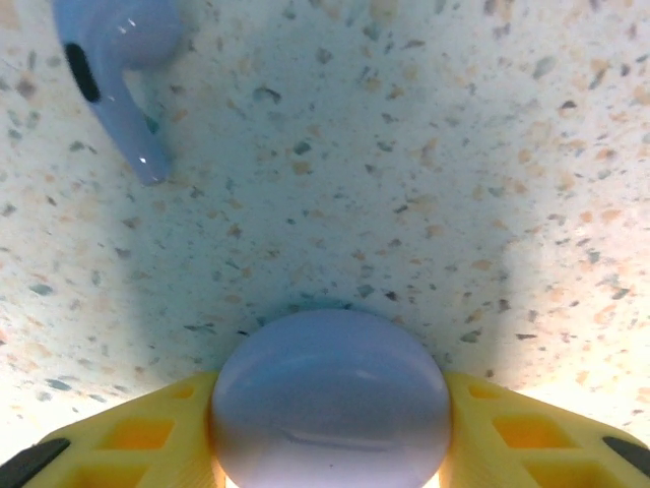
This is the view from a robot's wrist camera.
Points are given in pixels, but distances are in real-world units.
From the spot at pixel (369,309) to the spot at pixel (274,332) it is 21mm.
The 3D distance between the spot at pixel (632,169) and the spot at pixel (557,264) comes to 22mm.
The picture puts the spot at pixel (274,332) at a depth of 78mm.
